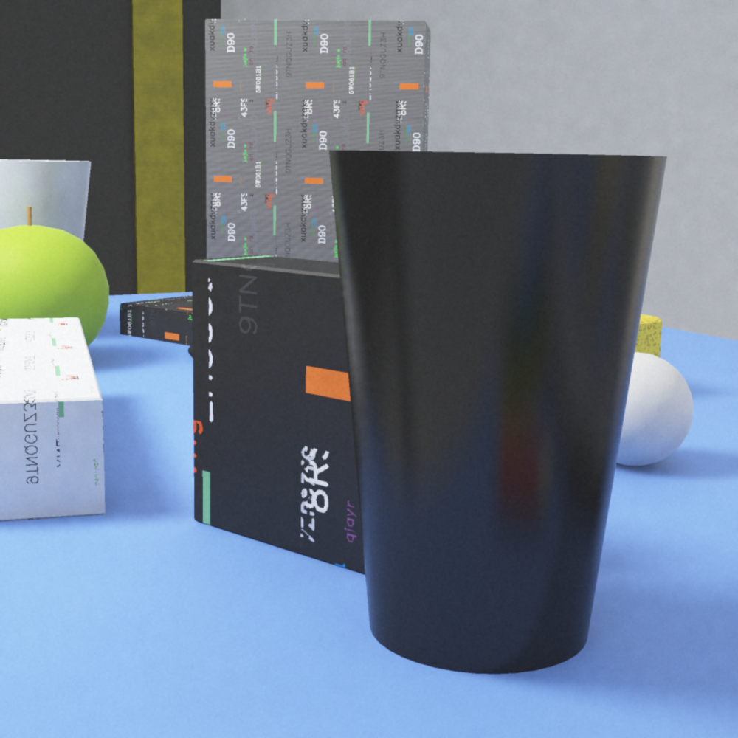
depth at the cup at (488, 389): 9.5 inches
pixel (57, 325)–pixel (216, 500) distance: 7.3 inches
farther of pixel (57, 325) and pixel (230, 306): pixel (57, 325)
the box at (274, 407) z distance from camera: 13.1 inches
